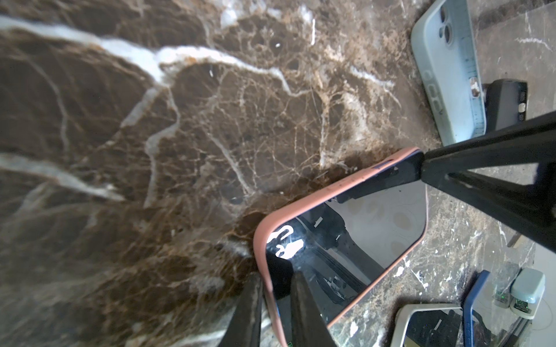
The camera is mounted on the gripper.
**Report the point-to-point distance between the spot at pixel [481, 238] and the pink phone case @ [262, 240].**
Around 345 mm

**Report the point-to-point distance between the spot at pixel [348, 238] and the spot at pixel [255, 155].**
Around 73 mm

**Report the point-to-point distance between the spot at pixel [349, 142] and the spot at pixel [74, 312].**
Around 145 mm

